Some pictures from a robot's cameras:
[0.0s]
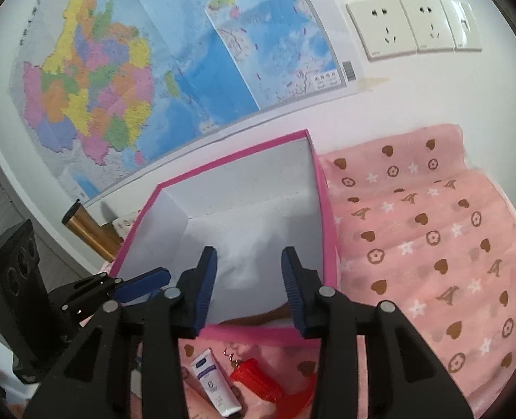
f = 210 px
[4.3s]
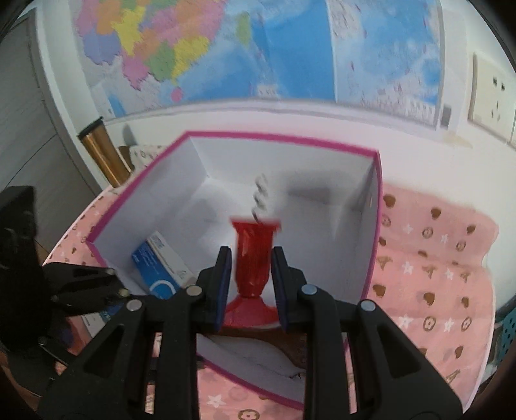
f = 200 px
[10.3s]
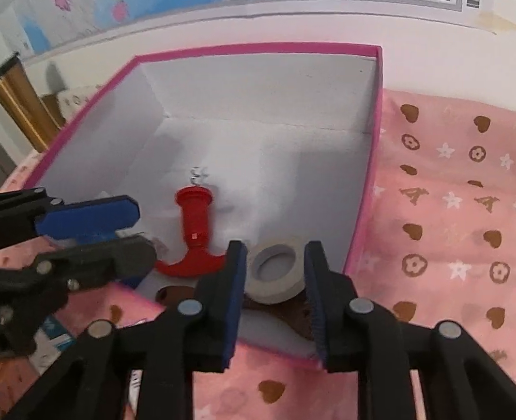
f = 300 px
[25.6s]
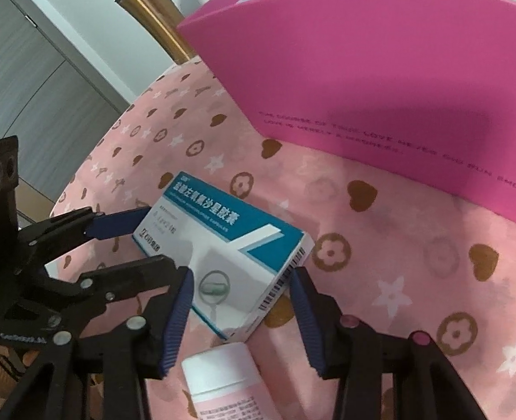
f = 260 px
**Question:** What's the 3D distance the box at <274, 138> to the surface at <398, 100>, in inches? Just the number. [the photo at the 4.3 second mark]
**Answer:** 6.5

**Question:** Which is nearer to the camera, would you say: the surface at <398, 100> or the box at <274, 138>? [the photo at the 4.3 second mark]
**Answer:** surface at <398, 100>

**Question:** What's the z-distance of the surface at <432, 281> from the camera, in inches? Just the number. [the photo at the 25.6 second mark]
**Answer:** 3.8

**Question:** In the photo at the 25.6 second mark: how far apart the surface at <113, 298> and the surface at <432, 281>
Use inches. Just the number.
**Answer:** 6.1

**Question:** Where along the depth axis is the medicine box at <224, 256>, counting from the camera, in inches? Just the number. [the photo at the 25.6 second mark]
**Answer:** 5.3

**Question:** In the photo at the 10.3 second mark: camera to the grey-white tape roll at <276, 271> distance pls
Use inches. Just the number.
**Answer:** 8.8

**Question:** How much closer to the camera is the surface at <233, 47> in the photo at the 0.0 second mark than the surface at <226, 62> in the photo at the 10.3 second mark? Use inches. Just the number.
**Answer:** 2.4

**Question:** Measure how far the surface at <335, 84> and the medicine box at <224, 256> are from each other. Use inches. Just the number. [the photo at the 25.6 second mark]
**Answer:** 4.0

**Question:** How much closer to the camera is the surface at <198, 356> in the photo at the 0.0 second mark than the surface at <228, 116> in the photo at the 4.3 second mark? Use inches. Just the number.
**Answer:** 3.4

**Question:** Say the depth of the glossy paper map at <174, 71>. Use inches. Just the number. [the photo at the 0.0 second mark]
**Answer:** 9.9

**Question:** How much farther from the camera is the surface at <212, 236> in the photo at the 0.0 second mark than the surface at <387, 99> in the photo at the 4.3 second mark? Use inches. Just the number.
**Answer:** 8.2

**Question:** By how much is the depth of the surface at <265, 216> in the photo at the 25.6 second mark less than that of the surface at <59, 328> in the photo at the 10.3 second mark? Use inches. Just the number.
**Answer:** 3.5

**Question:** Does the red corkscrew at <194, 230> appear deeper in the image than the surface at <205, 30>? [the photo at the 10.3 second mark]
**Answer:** No

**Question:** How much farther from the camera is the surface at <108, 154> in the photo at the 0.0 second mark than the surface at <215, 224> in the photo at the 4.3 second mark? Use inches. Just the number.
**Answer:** 3.4

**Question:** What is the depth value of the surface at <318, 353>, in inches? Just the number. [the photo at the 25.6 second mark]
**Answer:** 2.7

